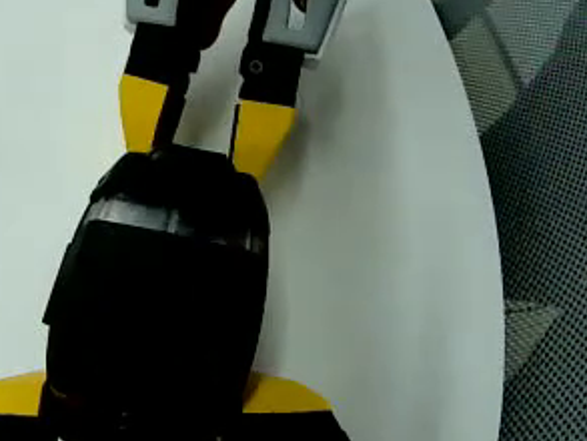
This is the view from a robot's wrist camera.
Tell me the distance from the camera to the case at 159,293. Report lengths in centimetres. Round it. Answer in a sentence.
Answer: The photo places the case at 159,293 at a depth of 7cm.
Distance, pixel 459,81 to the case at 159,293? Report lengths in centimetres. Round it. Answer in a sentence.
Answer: The distance separating pixel 459,81 and the case at 159,293 is roughly 29cm.
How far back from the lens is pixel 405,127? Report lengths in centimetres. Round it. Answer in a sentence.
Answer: The camera is separated from pixel 405,127 by 25cm.
